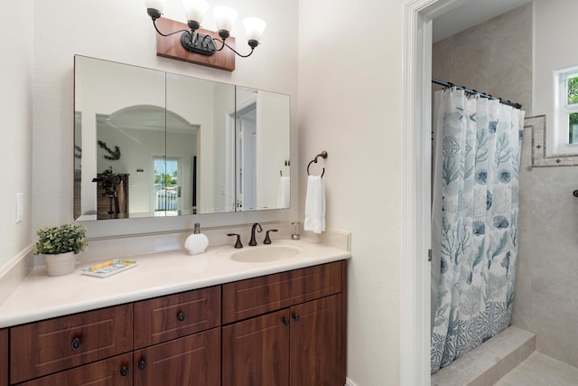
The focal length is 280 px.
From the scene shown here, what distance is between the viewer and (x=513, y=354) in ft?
6.27

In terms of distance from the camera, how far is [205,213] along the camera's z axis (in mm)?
1736

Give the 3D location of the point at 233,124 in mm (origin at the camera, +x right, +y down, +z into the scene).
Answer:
(-363, -448, 1799)

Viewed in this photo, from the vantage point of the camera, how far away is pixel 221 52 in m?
1.73

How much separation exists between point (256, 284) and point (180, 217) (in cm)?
70

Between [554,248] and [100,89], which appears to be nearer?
[100,89]

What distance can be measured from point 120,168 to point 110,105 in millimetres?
328

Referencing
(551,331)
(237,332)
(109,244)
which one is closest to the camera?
(237,332)

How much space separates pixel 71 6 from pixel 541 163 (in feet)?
10.3

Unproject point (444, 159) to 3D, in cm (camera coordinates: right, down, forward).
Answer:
(98, -21, 173)

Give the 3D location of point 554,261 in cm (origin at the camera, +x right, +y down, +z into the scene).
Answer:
(196, 51, 203)

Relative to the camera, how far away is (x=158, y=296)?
3.48 ft

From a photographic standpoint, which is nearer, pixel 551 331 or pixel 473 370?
pixel 473 370

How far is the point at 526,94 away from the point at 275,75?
196 centimetres

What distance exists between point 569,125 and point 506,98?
0.46 metres

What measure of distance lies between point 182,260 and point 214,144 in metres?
0.72

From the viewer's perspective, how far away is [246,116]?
5.97 feet

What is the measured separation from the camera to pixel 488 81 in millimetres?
2361

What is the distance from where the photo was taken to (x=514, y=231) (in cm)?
211

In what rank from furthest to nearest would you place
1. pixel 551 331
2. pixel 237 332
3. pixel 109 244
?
pixel 551 331 → pixel 109 244 → pixel 237 332

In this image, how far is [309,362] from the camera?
57.0 inches

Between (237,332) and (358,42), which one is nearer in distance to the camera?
(237,332)

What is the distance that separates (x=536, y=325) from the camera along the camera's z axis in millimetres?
2105
